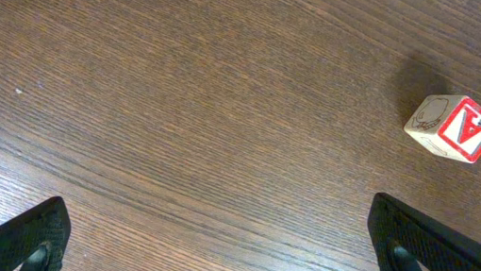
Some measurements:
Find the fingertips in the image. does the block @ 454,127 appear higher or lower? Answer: higher
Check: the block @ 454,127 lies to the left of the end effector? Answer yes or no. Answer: no
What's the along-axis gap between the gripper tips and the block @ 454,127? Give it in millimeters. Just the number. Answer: 82
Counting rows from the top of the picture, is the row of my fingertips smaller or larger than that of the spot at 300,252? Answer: smaller
